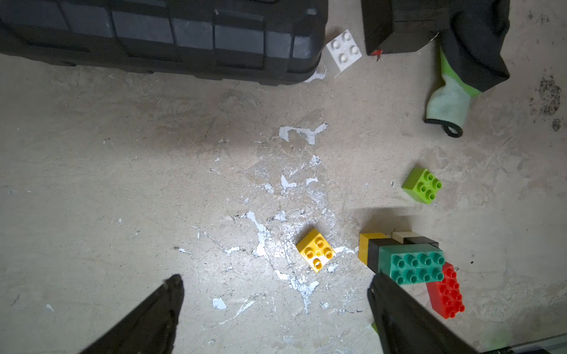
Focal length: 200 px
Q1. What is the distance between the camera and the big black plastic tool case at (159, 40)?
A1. 14.2 cm

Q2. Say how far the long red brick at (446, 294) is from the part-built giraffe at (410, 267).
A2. 11.6 cm

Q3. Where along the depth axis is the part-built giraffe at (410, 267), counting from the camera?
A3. 20.7 cm

